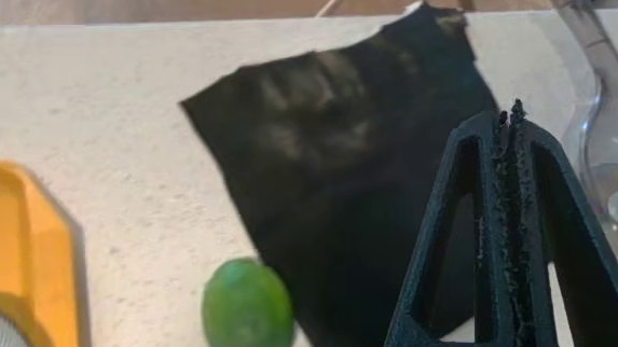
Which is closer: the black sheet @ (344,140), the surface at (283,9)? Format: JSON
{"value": "black sheet @ (344,140)"}

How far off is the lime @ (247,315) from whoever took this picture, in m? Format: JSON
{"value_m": 0.474}

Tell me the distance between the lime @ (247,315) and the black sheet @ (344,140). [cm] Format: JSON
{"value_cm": 17.5}

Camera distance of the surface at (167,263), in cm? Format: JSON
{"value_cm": 53.7}

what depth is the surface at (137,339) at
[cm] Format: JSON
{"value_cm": 51.9}

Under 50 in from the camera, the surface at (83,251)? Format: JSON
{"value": true}

